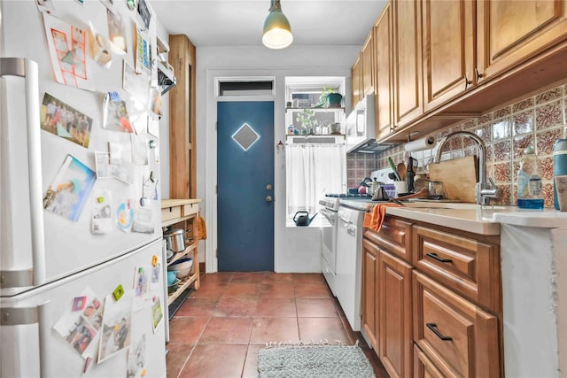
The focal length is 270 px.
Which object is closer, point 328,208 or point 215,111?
point 328,208

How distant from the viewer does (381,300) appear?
54.4 inches

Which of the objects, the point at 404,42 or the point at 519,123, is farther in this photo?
the point at 404,42

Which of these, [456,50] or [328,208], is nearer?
[456,50]

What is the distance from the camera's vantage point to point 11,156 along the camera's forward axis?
618 millimetres

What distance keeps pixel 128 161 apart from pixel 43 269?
1.57 feet

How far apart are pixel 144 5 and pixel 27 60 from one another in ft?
2.57

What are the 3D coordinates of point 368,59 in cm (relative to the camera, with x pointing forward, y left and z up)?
(252, -79, 121)

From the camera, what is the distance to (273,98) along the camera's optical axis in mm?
3236

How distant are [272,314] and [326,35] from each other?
2.88 metres

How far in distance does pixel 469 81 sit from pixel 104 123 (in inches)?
58.4

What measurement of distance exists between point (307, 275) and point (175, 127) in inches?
87.3

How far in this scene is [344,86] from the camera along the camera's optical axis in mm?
3225

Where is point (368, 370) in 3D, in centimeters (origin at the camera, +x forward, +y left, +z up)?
(146, -46, -99)

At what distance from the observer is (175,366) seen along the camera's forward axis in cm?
152

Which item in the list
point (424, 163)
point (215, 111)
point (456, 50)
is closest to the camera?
point (456, 50)

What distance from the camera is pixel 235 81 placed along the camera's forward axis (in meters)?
3.29

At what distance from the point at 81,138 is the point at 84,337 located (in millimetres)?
586

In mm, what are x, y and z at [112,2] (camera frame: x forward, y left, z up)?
(964, 615, 671)

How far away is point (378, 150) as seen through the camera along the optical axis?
9.82ft

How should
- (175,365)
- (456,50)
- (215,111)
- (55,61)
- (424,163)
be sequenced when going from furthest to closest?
(215,111), (424,163), (175,365), (456,50), (55,61)

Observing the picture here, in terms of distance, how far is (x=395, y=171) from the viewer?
2260 millimetres

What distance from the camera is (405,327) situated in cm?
112
